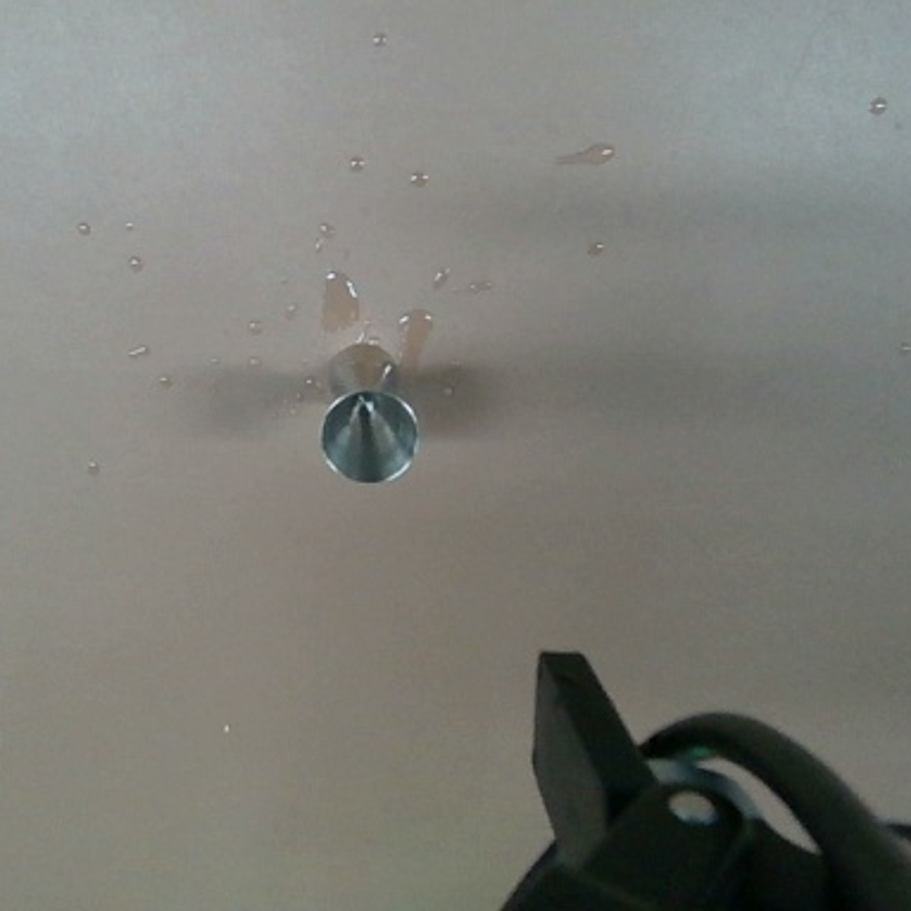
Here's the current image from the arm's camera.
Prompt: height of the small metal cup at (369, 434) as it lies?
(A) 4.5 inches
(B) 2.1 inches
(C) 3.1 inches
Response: (A) 4.5 inches

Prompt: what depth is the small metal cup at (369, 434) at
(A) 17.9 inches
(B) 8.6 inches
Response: (A) 17.9 inches

